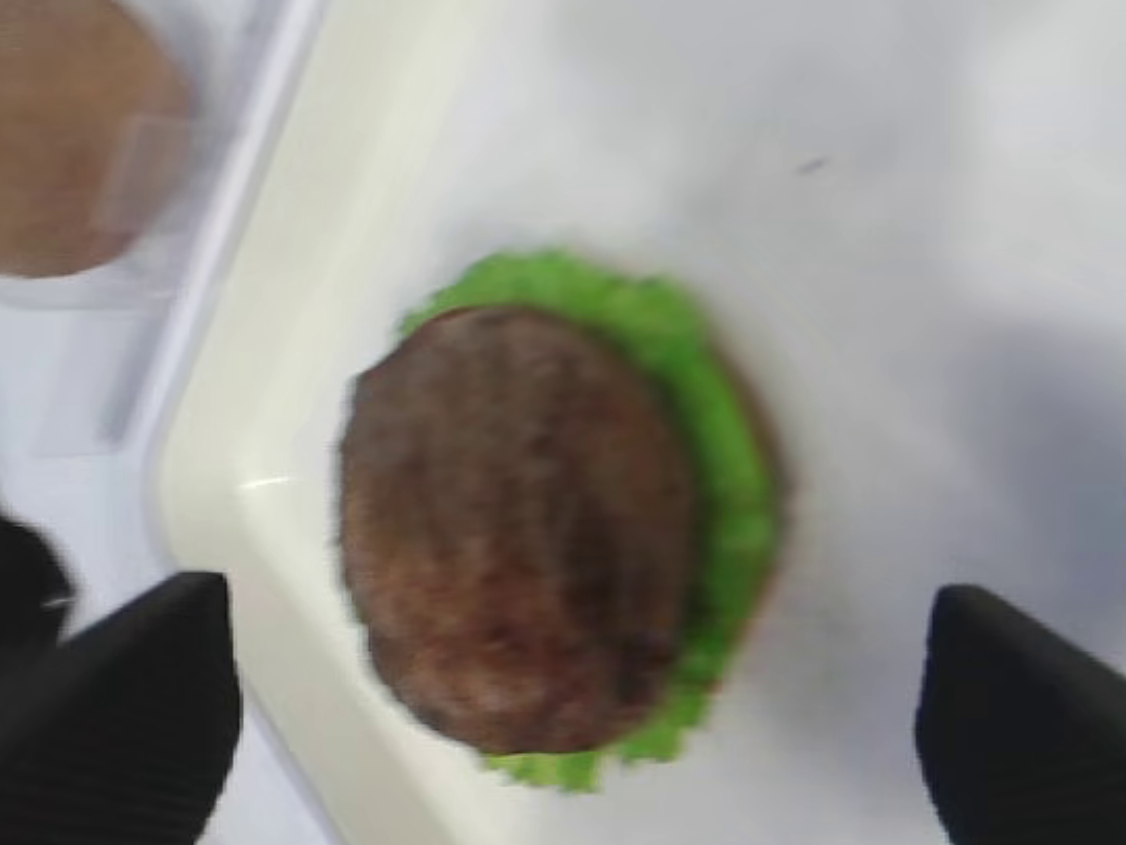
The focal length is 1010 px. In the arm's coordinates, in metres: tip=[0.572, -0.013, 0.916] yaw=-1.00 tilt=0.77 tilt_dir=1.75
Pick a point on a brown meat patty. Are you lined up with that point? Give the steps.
Brown meat patty: at (519, 525)
Going straight down, the gripper lands at: (917, 517)
Error right in the picture ≈ -0.048 m
Error up in the picture ≈ 0.000 m
Picture right, in the arm's axes = (cos(yaw), sin(yaw)) = (cos(-1.00), sin(-1.00)) = (0.540, -0.841)
Picture up, in the arm's axes = (-sin(yaw), cos(yaw)) = (0.841, 0.540)
Move = error right · picture right + error up · picture up = -0.048 · (0.540, -0.841) + 0.000 · (0.841, 0.540) = (-0.026, 0.040) m
New position = tip + move = (0.572, -0.013) + (-0.026, 0.040) = (0.546, 0.027) m
Distance to move = √((-0.026)² + 0.040²) = 0.048 m
Lined up (within 0.02 m)? 0.048 ≥ 0.02, so no
